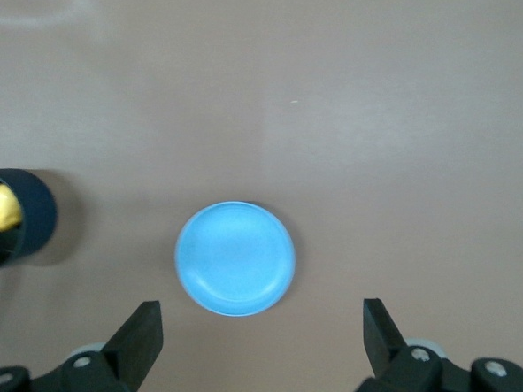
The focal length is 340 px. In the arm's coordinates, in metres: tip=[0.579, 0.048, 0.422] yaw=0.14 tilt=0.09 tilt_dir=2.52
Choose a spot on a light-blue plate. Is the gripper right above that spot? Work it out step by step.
Light-blue plate: pixel (234, 255)
Going straight down, the gripper lands at: (292, 202)
Error right in the picture ≈ -0.100 m
Error up in the picture ≈ -0.091 m
Picture right, in the arm's axes = (cos(yaw), sin(yaw)) = (cos(0.14), sin(0.14)) = (0.990, 0.140)
Picture up, in the arm's axes = (-sin(yaw), cos(yaw)) = (-0.140, 0.990)
Move = error right × picture right + error up × picture up = -0.100 × (0.990, 0.140) + (-0.091) × (-0.140, 0.990) = (-0.086, -0.104) m
Target = tip + move = (0.579, 0.048) + (-0.086, -0.104) = (0.493, -0.056) m
Length of the move = √((-0.086)² + (-0.104)²) = 0.135 m
Lined up (within 0.02 m)? 0.135 ≥ 0.02, so no
